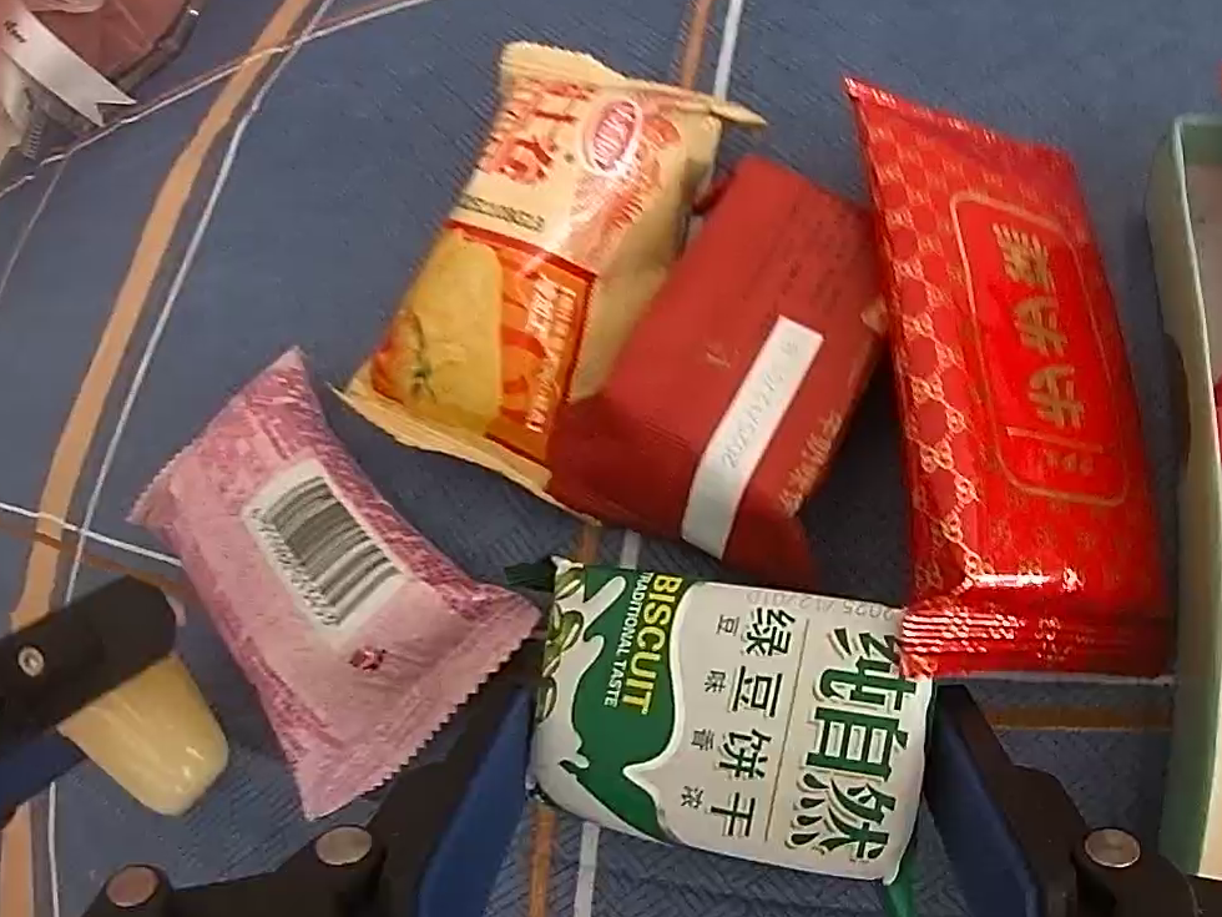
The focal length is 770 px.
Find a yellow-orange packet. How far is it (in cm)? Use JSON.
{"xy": [562, 236], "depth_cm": 14.0}
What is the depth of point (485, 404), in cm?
14.5
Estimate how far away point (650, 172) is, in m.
0.145
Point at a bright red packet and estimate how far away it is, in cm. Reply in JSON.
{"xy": [1026, 462], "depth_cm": 11.6}
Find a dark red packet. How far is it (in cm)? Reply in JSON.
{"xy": [715, 422], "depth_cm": 12.7}
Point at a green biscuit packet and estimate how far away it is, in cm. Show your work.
Position in the image: (736, 720)
Edge pixels: (722, 853), (761, 587)
Apparent span = √((761 − 722)² + (853 − 587)²) = 269 px
Actual span ≈ 4.0 cm
Depth = focal length × actual span / apparent span = 770 × 4.0 / 269 = 11.4 cm
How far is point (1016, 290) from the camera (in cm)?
12.8
